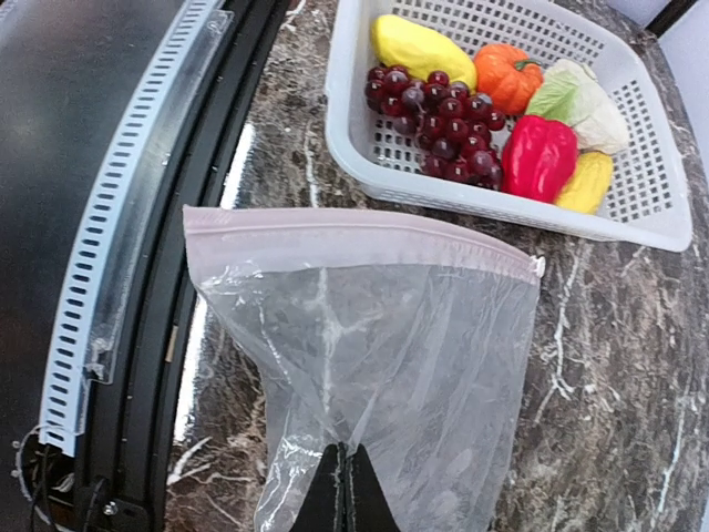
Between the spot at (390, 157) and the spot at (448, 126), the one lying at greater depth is the spot at (390, 157).
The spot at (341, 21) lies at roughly 24 cm from the camera.
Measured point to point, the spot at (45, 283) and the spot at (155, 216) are 12 cm apart.
